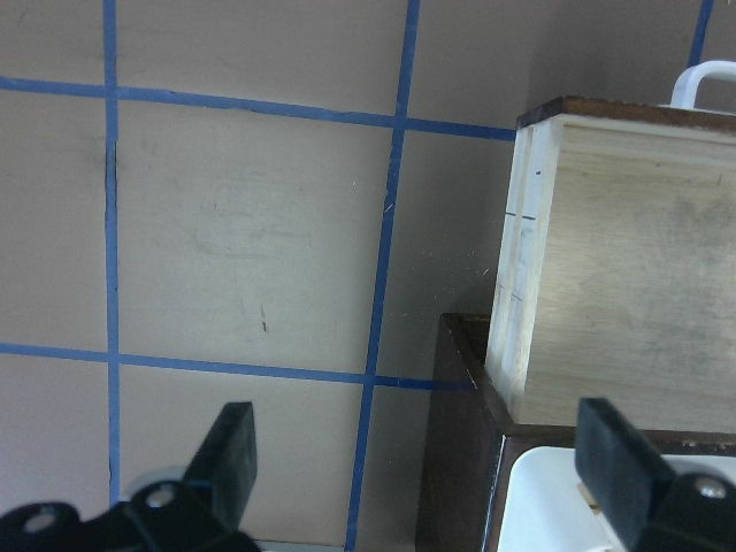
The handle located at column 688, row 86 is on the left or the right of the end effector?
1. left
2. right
2.
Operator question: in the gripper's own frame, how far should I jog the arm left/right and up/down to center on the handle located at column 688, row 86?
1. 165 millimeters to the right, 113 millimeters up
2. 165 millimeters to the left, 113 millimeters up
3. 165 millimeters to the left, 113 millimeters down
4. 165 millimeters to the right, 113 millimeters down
1.
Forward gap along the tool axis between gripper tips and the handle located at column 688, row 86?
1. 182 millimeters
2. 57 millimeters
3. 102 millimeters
1.
